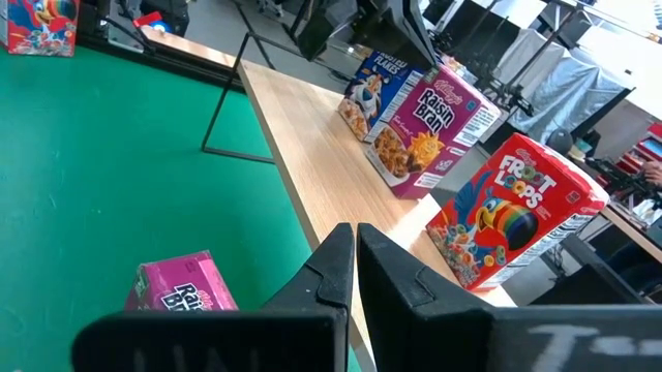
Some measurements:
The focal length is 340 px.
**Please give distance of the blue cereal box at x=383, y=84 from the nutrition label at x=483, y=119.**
0.126 metres.

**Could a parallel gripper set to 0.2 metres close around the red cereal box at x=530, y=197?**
Yes.

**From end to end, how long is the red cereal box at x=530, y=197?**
0.123 metres.

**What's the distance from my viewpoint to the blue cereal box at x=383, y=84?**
0.384 metres.

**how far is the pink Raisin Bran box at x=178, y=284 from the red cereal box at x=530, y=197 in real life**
0.248 metres.

